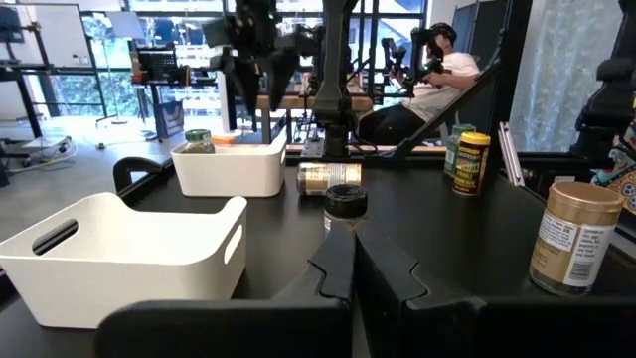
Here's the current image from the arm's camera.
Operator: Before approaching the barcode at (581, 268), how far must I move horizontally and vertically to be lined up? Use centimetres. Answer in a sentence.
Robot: The sideways and vertical offset from the gripper's axis to the barcode at (581, 268) is 25.7 cm to the right and 13.9 cm down.
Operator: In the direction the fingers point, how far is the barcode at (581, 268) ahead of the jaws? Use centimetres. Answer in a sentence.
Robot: The axial distance from the jaws to the barcode at (581, 268) is 18.2 cm.
